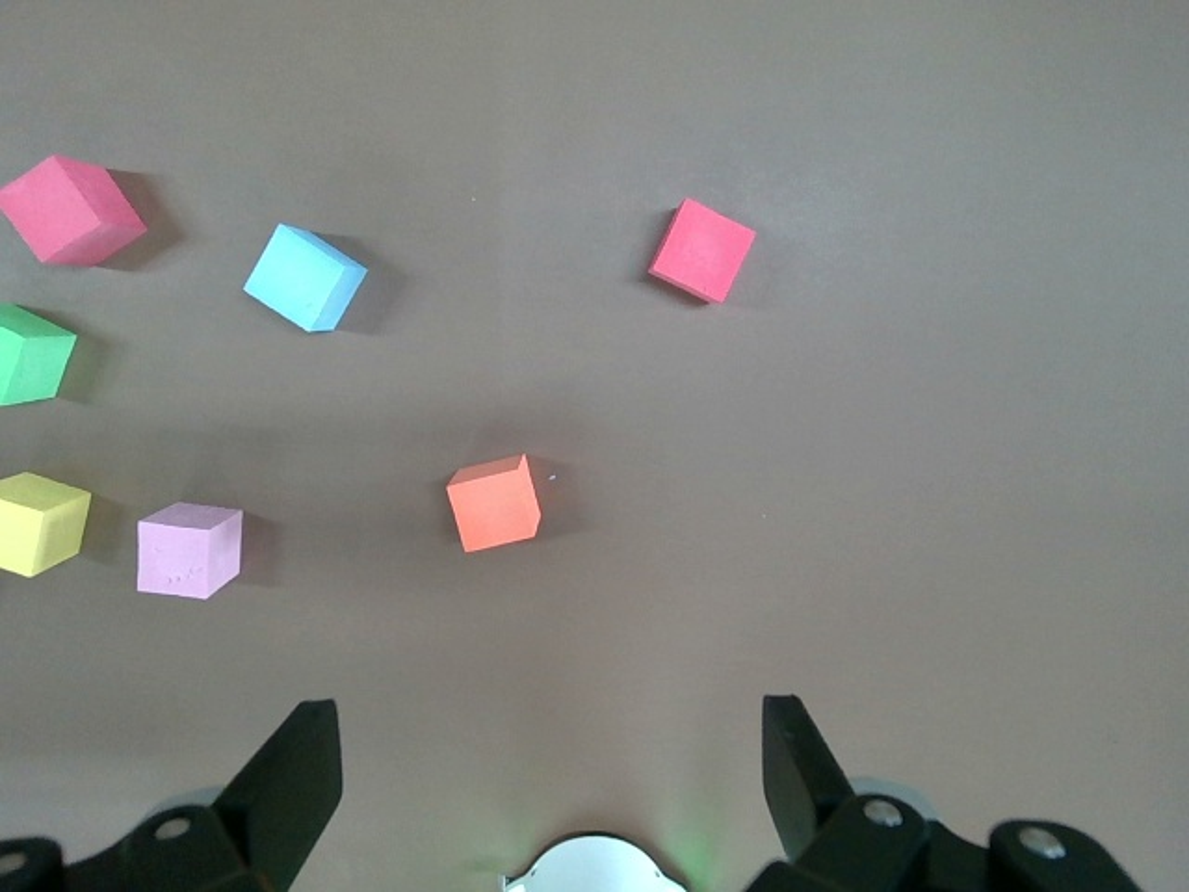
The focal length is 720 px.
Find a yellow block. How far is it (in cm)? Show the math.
Pixel: (43, 511)
Edge pixels: (45, 478), (45, 569)
Span in the image = 569 - 478 = 91 px
True span ~ 8.2 cm
Distance = focal length * true span / span in the image = 720 * 8.2 / 91 = 64.9 cm
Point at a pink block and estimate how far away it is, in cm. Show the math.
Pixel: (67, 209)
Edge pixels: (27, 242), (114, 182)
Span in the image = sqrt((114 - 27)**2 + (242 - 182)**2) = 106 px
True span ~ 8.1 cm
Distance = focal length * true span / span in the image = 720 * 8.1 / 106 = 55.0 cm
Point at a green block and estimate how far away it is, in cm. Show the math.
Pixel: (34, 348)
Edge pixels: (38, 316), (38, 398)
Span in the image = 398 - 316 = 82 px
True span ~ 6.9 cm
Distance = focal length * true span / span in the image = 720 * 6.9 / 82 = 60.6 cm
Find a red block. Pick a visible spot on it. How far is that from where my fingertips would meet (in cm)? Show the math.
Where the fingertips would meet: at (551, 710), depth ~ 16.4 cm
Red block: at (493, 497), depth ~ 59.6 cm
Ahead = object depth - fingertip depth = 59.6 - 16.4 = 43.2 cm
Right of the fingertips ~ -7.7 cm
Down from the fingertips ~ -2.0 cm
Total distance = sqrt(ahead**2 + right**2 + down**2) = sqrt(43.2**2 + (-7.7)**2 + (-2.0)**2) = 43.9 cm
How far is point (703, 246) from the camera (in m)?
0.557
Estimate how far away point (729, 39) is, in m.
0.577
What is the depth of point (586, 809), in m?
0.721
